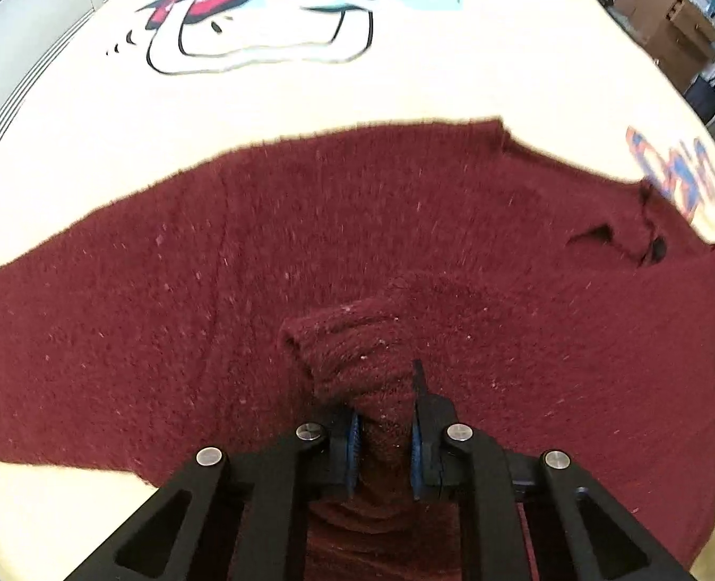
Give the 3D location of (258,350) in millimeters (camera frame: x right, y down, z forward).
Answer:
(-46, 28, 146)

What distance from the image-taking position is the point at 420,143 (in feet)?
0.602

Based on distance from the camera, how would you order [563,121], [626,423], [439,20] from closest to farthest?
[626,423]
[563,121]
[439,20]

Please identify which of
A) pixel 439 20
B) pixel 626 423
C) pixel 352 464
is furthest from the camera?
pixel 439 20

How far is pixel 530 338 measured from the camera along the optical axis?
0.154 metres

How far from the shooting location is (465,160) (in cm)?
18.5

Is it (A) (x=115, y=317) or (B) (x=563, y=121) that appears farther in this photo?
(B) (x=563, y=121)

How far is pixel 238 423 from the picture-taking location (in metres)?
0.135

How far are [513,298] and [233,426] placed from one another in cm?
15.4

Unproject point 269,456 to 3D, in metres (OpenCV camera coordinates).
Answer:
(-0.022, 0.040, 0.069)

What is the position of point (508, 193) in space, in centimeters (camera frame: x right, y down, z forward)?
(9.4, -6.1, 18.3)

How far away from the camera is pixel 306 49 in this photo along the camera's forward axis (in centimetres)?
23.2

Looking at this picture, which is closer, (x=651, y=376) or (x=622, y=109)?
(x=651, y=376)

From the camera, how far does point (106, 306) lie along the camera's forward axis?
0.480 ft

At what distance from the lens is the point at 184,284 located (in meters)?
0.153

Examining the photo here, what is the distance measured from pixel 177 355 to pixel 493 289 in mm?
164

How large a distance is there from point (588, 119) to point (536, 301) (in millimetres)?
241

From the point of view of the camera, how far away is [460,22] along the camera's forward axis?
27.6cm

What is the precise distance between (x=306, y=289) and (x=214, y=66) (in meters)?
0.233

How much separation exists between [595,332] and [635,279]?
0.071 metres

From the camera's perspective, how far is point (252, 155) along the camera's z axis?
0.576 ft

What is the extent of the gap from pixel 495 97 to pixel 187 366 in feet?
0.978

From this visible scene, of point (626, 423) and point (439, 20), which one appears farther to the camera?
point (439, 20)
